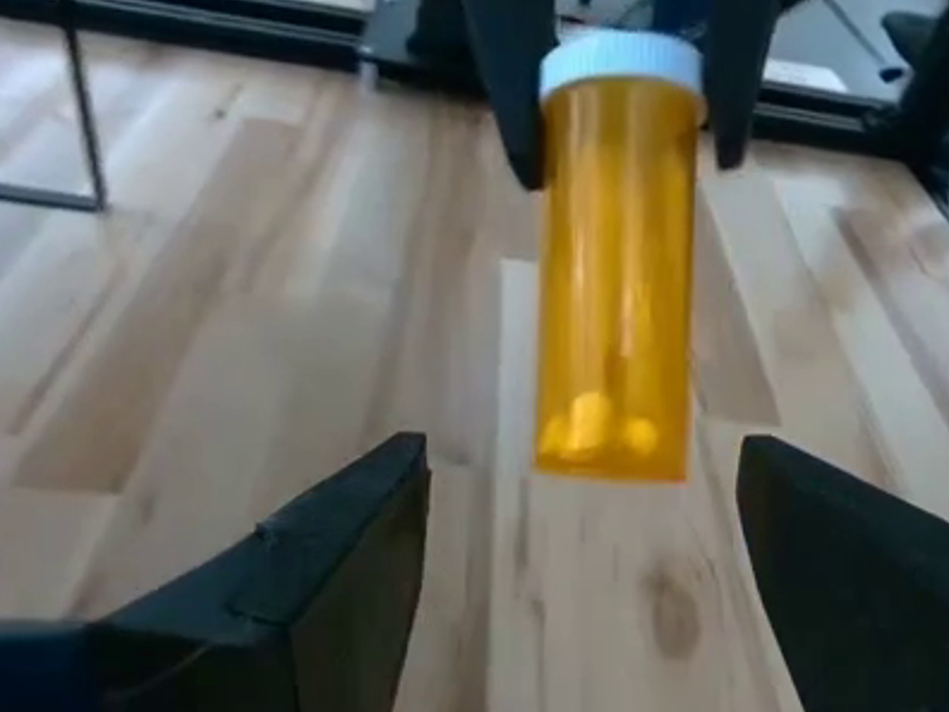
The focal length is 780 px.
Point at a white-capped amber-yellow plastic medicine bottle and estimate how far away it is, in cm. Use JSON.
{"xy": [621, 94], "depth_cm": 12.3}
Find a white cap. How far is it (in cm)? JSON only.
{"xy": [600, 53], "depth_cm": 12.5}
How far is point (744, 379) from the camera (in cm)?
37.4
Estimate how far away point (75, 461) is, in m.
0.277
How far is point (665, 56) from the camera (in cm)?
12.5
